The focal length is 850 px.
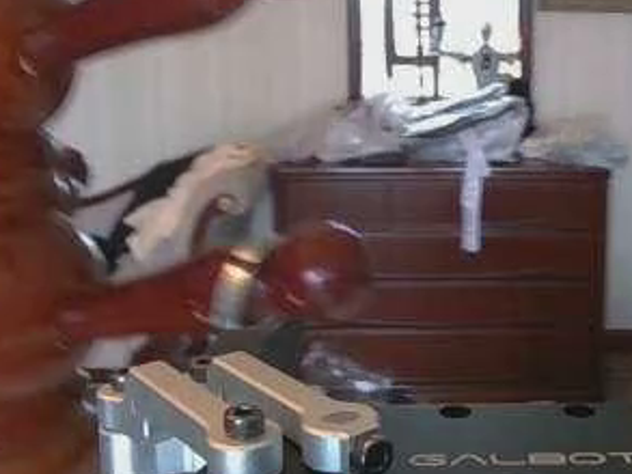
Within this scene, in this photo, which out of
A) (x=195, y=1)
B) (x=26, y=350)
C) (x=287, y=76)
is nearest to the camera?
(x=195, y=1)

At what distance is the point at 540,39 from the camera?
125.60 inches

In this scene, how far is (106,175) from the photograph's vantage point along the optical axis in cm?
358.3

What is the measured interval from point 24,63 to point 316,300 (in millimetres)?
125

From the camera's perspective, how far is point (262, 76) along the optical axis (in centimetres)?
337.7

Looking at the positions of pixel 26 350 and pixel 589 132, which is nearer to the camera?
pixel 26 350

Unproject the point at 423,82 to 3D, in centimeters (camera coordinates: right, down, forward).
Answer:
(42.1, -60.0, 325.7)

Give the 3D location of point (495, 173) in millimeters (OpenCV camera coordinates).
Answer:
(614, -216, 2860)

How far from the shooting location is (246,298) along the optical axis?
266 mm

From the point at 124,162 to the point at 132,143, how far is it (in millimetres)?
88

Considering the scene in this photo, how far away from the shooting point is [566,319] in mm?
2973

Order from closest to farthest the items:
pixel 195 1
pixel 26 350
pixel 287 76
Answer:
pixel 195 1 → pixel 26 350 → pixel 287 76

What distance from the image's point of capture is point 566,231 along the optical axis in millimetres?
2885

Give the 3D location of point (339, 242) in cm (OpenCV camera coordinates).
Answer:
(0.8, 0.1, 26.0)

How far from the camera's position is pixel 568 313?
9.732 ft

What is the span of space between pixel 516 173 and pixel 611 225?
2.437 feet

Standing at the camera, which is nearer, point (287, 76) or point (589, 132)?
point (589, 132)

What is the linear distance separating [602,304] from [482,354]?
18.32 inches

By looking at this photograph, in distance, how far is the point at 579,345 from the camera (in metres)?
2.995

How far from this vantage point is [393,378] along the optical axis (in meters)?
3.123

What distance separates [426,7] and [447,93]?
0.345 m

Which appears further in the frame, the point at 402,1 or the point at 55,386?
the point at 402,1

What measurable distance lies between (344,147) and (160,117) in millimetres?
900
